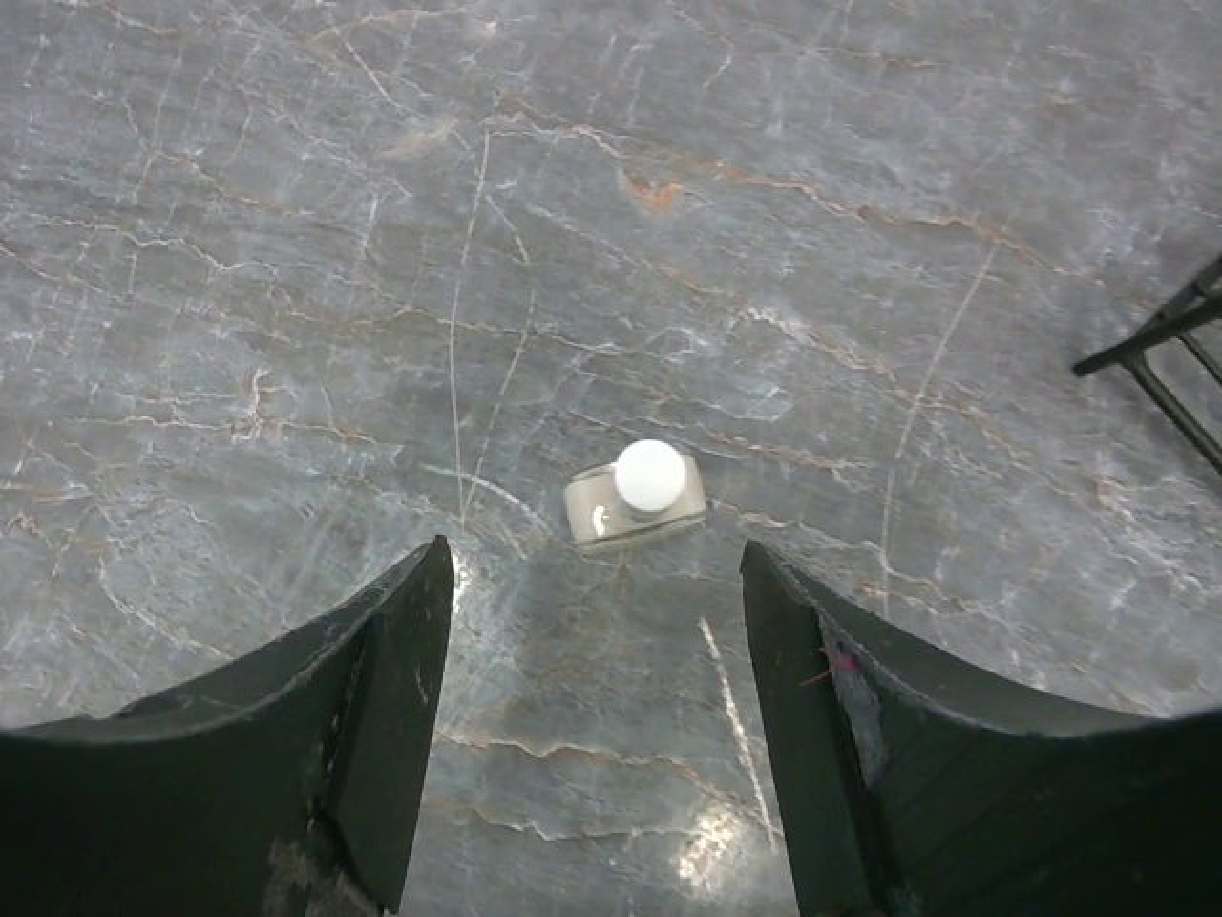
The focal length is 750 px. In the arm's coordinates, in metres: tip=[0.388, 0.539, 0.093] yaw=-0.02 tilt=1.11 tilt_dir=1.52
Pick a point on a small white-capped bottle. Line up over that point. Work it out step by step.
Small white-capped bottle: at (638, 497)
Spot straight below the gripper: (589, 590)
Error right in the image ≈ 0.009 m
Error up in the image ≈ 0.015 m
Image right, in the arm's axes = (cos(yaw), sin(yaw)) = (cos(-0.02), sin(-0.02)) = (1.000, -0.020)
Image up, in the arm's axes = (-sin(yaw), cos(yaw)) = (0.020, 1.000)
Move = error right * image right + error up * image up = 0.009 * (1.000, -0.020) + 0.015 * (0.020, 1.000) = (0.009, 0.015) m
New position = tip + move = (0.388, 0.539) + (0.009, 0.015) = (0.397, 0.554) m
Distance to move = sqrt(0.009^2 + 0.015^2) = 0.017 m
Lined up already (within 0.02 m)? 0.017 < 0.02, so yes
